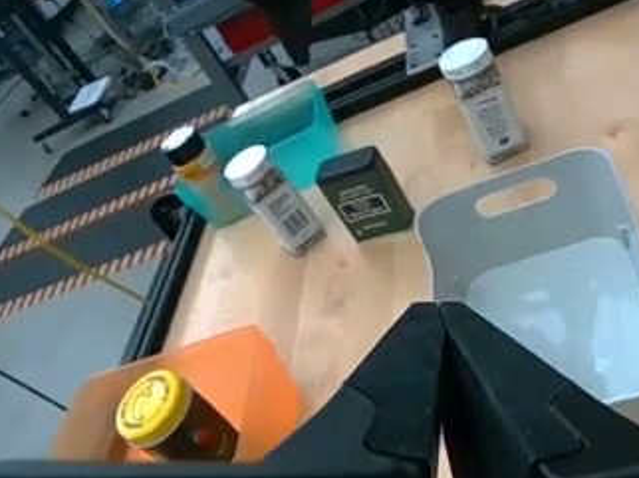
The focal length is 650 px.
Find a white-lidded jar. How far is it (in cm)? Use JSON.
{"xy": [465, 62], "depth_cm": 53.9}
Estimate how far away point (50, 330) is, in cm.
253.3
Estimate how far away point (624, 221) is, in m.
0.429
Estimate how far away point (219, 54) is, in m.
2.535
